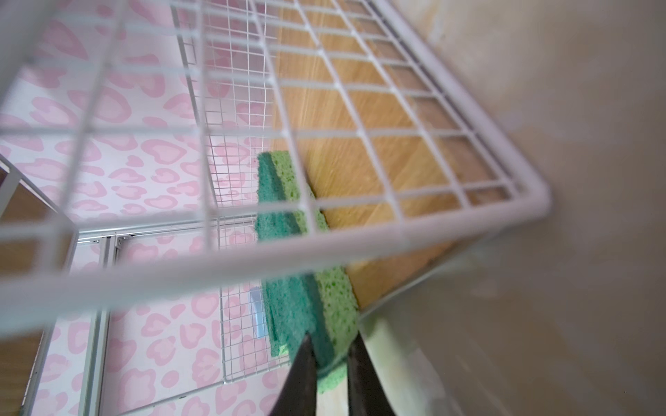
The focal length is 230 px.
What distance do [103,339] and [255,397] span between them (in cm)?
38.5

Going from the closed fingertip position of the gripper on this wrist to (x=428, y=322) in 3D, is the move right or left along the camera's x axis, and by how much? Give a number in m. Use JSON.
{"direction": "right", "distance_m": 0.033}

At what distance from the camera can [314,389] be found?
0.070 metres

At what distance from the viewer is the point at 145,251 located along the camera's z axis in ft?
2.196

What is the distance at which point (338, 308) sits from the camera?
0.300ft

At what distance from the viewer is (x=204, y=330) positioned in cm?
63.9

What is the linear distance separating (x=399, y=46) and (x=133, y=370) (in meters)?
0.815

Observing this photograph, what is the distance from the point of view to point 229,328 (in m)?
0.648

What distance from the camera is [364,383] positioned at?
0.066 m

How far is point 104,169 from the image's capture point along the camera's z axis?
19.09 inches

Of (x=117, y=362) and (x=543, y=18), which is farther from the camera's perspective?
(x=117, y=362)

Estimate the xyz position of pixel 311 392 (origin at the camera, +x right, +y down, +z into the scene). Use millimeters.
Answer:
(-5, 49, 66)

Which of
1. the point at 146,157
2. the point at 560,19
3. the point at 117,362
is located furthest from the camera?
the point at 117,362

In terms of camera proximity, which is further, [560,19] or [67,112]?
[67,112]

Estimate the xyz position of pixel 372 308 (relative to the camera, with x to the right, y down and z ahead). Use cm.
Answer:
(1.7, 3.6, 9.2)

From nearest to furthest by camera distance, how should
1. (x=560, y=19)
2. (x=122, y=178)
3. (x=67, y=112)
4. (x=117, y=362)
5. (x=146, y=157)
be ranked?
(x=560, y=19), (x=67, y=112), (x=146, y=157), (x=122, y=178), (x=117, y=362)

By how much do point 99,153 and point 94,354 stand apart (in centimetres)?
43.2

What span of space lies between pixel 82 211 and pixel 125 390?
1.366 feet

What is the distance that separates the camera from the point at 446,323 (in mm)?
72

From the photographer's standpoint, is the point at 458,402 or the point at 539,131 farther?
the point at 458,402

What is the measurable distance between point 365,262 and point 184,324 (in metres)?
0.735

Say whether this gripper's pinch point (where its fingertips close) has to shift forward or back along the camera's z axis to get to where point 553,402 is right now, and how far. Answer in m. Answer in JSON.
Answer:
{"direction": "back", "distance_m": 0.047}

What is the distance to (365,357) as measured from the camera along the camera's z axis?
7.6 centimetres

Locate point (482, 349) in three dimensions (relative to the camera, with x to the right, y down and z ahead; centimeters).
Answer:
(4.0, 3.5, 6.1)

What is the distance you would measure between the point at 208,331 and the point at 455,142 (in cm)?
76.5

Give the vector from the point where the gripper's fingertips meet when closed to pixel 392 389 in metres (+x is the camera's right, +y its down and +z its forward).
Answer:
(0.027, 0.023, 0.007)

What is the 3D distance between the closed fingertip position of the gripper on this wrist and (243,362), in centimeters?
68.0
